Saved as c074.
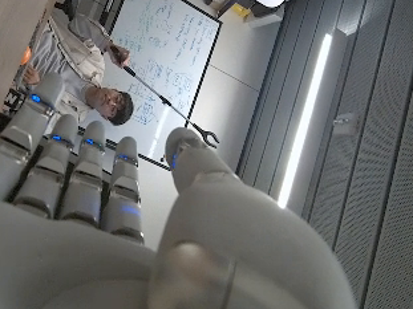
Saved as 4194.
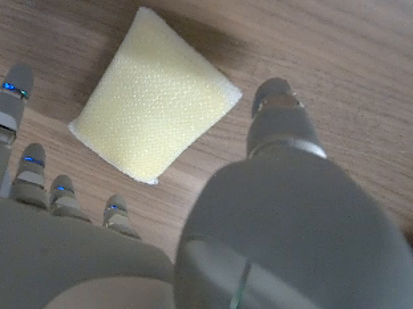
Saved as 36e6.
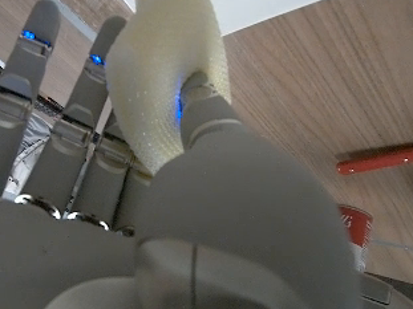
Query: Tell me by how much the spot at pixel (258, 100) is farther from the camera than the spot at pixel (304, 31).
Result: 0.09 meters
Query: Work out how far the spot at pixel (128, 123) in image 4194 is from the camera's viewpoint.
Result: 0.19 meters
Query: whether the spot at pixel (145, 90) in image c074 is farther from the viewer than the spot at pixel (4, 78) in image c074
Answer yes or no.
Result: yes
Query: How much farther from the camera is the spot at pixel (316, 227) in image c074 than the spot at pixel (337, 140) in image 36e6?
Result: 1.48 meters
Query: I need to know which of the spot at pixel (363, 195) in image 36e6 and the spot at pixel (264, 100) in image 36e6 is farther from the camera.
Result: the spot at pixel (363, 195) in image 36e6
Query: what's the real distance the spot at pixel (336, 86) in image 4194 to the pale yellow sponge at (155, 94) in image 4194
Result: 0.10 meters
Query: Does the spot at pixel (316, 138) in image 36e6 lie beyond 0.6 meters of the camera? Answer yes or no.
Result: no
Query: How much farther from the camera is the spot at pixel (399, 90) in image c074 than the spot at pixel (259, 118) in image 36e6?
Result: 1.34 meters
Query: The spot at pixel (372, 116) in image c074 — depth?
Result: 1.78 meters
